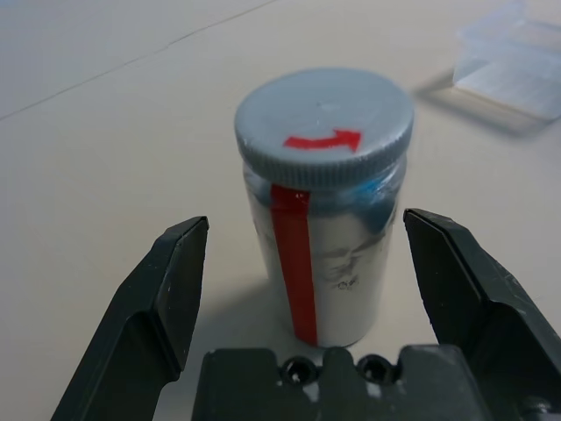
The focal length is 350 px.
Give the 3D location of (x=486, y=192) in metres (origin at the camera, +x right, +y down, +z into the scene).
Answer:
(0.132, -0.013, 0.222)

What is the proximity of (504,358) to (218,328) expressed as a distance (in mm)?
129

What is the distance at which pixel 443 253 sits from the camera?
9.4 centimetres

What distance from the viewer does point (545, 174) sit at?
9.05 inches

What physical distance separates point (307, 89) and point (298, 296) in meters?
0.076

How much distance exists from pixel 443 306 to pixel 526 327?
0.085 feet

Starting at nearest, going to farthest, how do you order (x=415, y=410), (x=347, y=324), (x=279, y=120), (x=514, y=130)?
(x=415, y=410) < (x=279, y=120) < (x=347, y=324) < (x=514, y=130)

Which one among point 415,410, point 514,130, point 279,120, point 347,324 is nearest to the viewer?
point 415,410

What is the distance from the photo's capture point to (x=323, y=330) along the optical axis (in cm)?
14.8

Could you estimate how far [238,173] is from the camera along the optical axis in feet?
0.828

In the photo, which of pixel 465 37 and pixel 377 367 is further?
pixel 465 37

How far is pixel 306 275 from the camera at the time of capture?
120mm

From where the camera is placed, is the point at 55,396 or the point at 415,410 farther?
the point at 55,396

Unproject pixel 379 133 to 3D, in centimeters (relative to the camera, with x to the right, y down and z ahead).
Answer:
(2.5, -2.0, 8.7)

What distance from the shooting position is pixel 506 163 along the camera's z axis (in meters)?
0.239

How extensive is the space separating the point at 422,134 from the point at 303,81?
193mm

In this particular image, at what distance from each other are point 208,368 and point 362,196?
2.28 inches

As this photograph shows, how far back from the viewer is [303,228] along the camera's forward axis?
102 mm

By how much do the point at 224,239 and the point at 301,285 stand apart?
0.095 m

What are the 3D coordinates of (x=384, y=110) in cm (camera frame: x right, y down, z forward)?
(2.8, -2.8, 9.3)

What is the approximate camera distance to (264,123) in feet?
0.308

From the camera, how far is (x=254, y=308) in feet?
0.584

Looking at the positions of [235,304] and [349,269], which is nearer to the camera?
[349,269]
